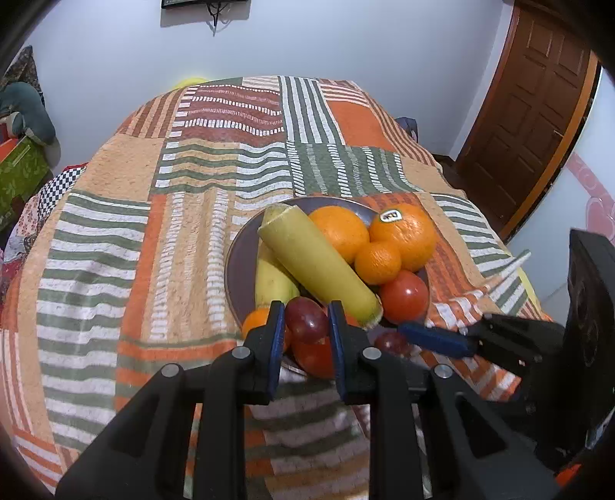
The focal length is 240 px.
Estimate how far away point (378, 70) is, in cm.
106.8
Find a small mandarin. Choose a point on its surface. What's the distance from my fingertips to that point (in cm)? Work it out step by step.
Where the fingertips would meet: pixel (307, 310), depth ≈ 13.1 cm
Small mandarin: pixel (378, 262), depth ≈ 17.4 cm
Forward = object depth − fingertip depth = 17.4 − 13.1 = 4.3 cm
Right of the fingertips ≈ 5.3 cm
Down from the fingertips ≈ -2.4 cm
Distance = √(forward² + right² + down²) = √(4.3² + 5.3² + (-2.4)²) = 7.2 cm
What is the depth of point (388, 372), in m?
0.067
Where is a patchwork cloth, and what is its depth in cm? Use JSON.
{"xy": [154, 239], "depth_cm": 22.4}
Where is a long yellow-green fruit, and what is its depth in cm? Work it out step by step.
Location: (319, 265)
Edges: (301, 284), (338, 252)
Size in the image = √((338 − 301)² + (284 − 252)²) = 49 px
Physical size ≈ 3.6 cm
Depth = focal length × physical size ÷ size in the image = 240 × 3.6 ÷ 49 = 17.6 cm
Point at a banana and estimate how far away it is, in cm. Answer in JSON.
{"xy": [271, 283], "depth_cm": 17.3}
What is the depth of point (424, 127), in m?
1.523
